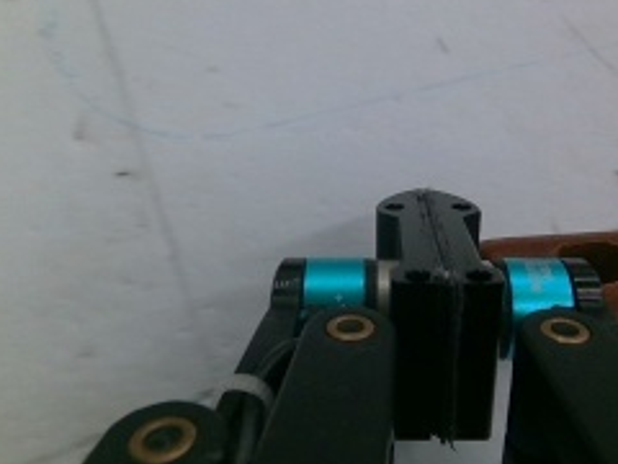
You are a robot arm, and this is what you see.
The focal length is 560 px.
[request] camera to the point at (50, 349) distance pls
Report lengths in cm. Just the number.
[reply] 10.2
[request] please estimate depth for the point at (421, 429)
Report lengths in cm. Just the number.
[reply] 7.9
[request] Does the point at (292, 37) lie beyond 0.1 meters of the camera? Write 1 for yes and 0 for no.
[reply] 1
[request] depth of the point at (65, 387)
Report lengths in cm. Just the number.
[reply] 10.0
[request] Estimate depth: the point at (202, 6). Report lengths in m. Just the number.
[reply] 0.143
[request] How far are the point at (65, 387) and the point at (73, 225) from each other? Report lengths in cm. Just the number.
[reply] 3.1
